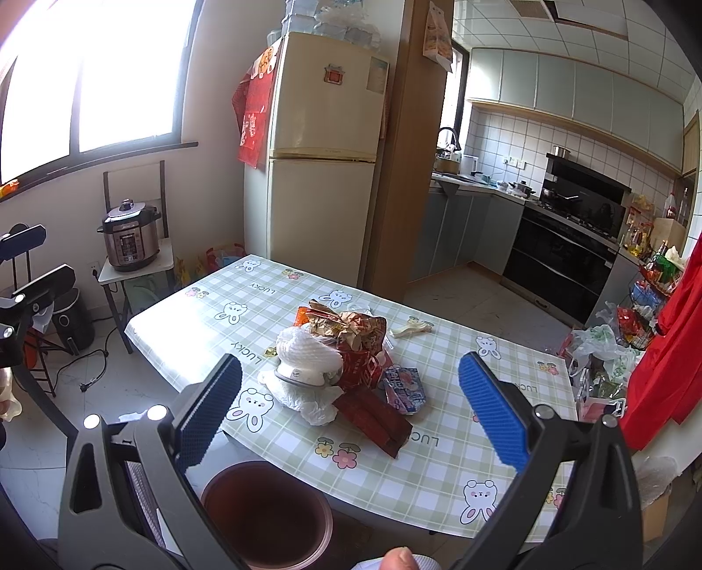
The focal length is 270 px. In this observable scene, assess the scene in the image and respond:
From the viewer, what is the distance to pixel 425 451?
1.358ft

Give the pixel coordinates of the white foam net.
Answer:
(307, 350)

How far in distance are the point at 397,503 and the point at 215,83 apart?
1.742m

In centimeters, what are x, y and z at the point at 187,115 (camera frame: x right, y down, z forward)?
(-84.7, -85.8, 101.1)

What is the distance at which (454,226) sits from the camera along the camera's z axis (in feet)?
6.098

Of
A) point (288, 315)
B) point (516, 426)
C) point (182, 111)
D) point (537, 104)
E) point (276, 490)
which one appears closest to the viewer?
point (516, 426)

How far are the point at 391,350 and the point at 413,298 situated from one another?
1.222 metres

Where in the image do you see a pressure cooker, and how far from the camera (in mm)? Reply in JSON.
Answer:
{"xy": [130, 236], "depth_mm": 813}

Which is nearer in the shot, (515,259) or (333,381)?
(333,381)

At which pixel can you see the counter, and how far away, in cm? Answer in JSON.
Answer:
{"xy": [478, 188], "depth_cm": 179.2}

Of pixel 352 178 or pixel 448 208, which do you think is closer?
pixel 352 178

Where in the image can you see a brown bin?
[264,512]

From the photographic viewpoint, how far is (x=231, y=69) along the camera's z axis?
995 millimetres

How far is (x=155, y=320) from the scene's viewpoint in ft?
1.985

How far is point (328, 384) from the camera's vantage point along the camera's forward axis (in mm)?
461

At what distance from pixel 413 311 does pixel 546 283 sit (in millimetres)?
1769

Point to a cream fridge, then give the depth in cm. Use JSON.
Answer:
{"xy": [325, 153], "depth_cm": 95.5}

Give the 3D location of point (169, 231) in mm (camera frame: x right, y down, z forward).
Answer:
(-1014, -276, 1245)

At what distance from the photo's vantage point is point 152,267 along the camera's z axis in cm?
95.2

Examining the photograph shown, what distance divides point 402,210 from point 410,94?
0.578 m

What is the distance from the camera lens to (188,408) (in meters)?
0.071

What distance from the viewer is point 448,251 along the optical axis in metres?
1.967
